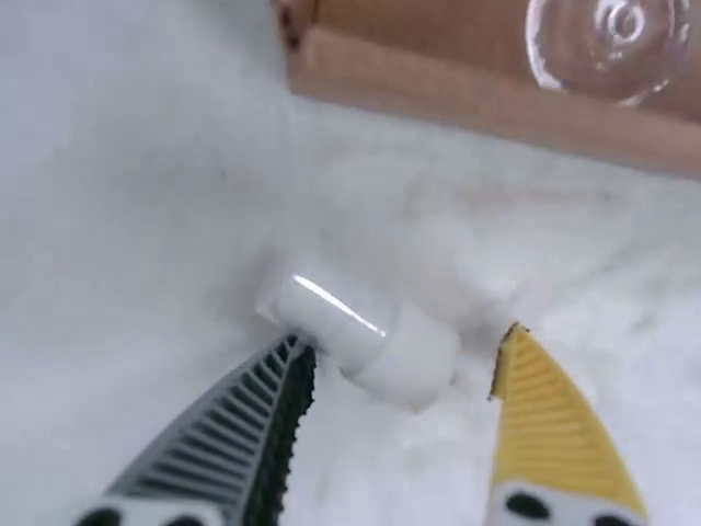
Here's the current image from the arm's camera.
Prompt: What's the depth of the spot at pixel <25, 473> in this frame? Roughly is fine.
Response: 13 cm

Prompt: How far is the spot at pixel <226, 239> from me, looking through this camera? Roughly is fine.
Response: 12 cm

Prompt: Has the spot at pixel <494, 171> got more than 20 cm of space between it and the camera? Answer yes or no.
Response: No

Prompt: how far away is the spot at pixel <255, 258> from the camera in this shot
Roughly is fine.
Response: 12 cm

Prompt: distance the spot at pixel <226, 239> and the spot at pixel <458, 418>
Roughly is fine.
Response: 8 cm

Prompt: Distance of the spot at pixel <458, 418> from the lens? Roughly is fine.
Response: 14 cm

